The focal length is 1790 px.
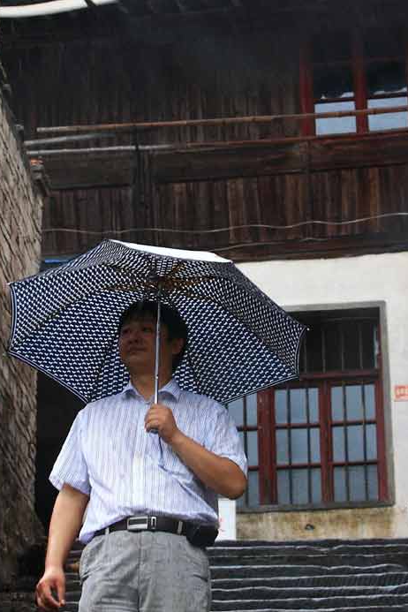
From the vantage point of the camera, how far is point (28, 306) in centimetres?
666

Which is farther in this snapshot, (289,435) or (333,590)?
(289,435)

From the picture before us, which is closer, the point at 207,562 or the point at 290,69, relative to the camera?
the point at 207,562

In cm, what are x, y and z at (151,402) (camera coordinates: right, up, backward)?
(-18, -33, -611)

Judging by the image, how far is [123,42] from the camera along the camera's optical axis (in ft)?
64.4

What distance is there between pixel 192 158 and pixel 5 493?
6.08 meters

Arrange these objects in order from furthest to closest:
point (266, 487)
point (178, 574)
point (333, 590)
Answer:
point (266, 487) > point (333, 590) > point (178, 574)

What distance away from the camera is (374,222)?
18.6 meters

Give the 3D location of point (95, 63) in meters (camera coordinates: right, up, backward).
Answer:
(-1.19, 2.68, -19.77)

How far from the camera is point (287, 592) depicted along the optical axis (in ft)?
37.6

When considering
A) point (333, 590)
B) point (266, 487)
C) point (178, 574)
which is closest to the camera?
point (178, 574)

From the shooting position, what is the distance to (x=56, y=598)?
5.78 metres

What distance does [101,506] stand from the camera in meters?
5.86

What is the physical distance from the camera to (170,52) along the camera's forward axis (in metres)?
19.6

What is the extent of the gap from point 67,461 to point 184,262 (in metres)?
0.82

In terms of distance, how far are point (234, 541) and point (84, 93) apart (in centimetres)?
790

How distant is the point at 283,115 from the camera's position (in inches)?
752

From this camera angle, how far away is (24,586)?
502 inches

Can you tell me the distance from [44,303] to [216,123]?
490 inches

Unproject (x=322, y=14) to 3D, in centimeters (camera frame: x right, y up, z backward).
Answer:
(127, 311, -1917)

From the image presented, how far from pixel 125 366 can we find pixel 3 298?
8549 millimetres

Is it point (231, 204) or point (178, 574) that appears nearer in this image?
point (178, 574)

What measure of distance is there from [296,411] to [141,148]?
10.7ft
